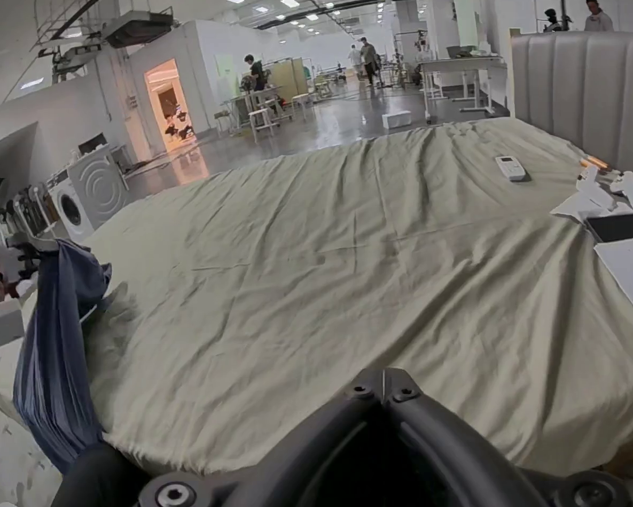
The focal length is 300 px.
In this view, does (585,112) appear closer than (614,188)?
No

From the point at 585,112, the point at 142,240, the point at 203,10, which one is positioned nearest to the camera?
the point at 585,112

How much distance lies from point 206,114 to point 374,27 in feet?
14.784

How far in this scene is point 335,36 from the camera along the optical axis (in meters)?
6.079

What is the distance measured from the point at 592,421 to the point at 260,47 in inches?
327.39

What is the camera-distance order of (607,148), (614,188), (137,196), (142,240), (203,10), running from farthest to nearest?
(203,10) → (137,196) → (142,240) → (607,148) → (614,188)

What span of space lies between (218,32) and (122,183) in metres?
5.836

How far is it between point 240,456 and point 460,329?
0.939 feet

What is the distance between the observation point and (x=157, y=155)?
7.025m

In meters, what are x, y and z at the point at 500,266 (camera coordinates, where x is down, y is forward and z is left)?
(0.021, 0.375, -0.260)

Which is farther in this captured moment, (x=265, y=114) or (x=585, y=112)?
(x=265, y=114)

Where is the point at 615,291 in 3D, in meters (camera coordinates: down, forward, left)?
(0.057, 0.257, -0.382)

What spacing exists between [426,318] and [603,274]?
0.887ft

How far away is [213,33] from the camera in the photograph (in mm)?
5997

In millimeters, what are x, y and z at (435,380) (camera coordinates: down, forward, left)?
(134, 280, -117)

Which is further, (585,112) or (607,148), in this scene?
(585,112)

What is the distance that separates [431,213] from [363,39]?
7.131m

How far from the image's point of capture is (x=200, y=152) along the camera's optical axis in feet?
17.887

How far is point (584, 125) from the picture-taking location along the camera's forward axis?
0.538 meters

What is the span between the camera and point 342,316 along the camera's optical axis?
1.316 ft

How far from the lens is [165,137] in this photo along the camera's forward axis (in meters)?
6.869

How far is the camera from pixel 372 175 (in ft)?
2.542

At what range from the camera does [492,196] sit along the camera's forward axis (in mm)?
532
